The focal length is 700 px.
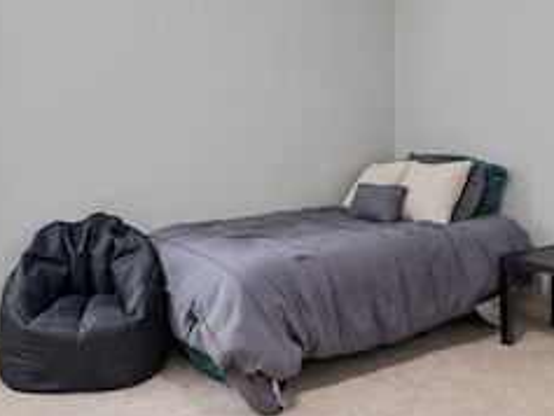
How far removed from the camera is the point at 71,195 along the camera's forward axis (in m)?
3.61

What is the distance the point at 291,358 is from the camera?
2.99m

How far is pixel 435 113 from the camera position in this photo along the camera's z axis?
4.64 m

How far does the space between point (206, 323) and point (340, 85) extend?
2.18 m

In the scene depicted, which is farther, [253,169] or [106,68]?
[253,169]

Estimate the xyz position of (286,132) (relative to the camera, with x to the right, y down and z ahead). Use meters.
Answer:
(0.06, -0.49, 4.41)

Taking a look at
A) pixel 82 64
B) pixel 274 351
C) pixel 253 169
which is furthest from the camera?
pixel 253 169

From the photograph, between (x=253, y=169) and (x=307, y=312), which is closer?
(x=307, y=312)

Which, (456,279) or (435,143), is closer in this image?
(456,279)

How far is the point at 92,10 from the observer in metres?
3.54

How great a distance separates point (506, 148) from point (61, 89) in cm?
260

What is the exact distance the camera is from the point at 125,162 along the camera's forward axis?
148 inches

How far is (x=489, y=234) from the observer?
3.88 m

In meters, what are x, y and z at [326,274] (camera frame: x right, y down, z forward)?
(0.22, 0.28, 3.22)

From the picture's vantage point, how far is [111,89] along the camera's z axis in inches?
144

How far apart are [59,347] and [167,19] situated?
1.82 meters

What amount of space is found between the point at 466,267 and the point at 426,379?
0.69m

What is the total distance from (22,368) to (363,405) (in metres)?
1.46

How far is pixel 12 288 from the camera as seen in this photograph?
10.5 ft

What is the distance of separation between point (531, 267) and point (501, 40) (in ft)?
4.66

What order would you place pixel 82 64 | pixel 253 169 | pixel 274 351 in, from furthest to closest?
1. pixel 253 169
2. pixel 82 64
3. pixel 274 351

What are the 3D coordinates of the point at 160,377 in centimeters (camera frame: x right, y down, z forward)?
(-54, 75, 330)

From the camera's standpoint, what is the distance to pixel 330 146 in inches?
183
